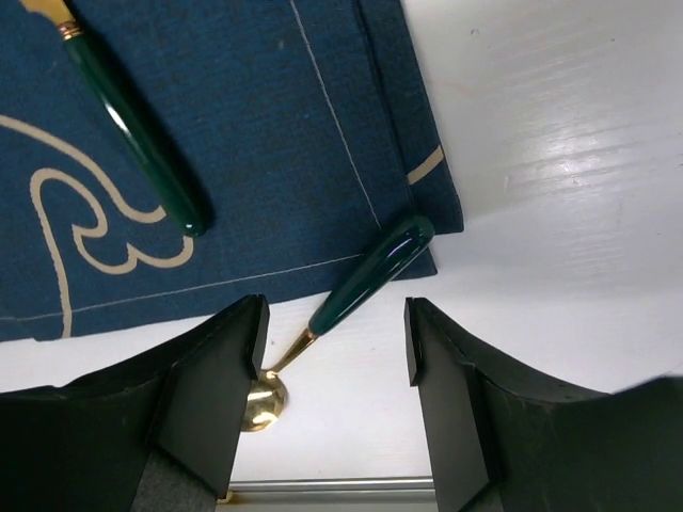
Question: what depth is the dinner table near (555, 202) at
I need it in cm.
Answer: Approximately 15.4 centimetres.

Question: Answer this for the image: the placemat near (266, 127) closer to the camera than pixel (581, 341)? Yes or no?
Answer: Yes.

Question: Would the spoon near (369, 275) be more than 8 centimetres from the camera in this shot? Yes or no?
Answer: Yes.

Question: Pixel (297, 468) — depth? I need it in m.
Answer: Approximately 0.297 metres.

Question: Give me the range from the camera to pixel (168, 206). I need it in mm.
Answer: Approximately 171 millimetres.

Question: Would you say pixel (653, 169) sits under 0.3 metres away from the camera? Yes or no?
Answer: Yes.

